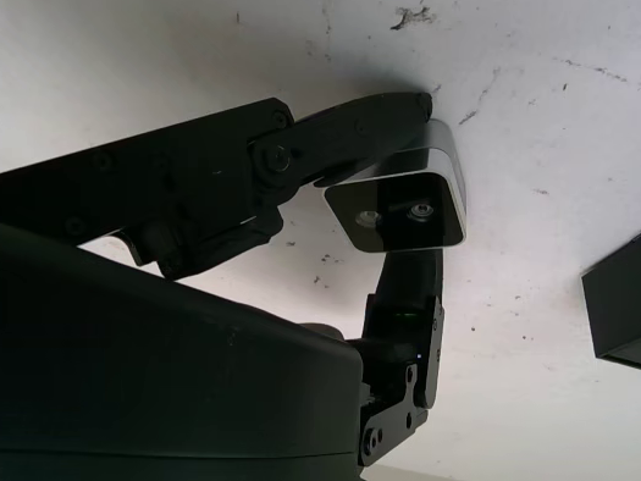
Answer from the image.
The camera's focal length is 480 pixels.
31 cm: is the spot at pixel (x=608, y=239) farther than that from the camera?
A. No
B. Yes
A
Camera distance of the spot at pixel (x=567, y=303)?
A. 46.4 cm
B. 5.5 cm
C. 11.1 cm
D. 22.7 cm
D
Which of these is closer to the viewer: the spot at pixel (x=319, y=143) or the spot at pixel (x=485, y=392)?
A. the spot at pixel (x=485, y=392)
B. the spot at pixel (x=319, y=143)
B
